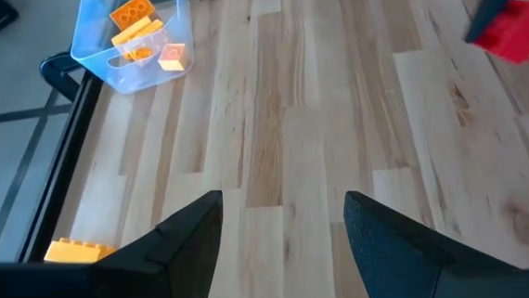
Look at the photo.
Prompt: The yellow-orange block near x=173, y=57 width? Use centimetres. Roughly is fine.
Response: My estimate is 3 cm.

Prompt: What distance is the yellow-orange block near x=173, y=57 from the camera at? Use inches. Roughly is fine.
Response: Roughly 15 in.

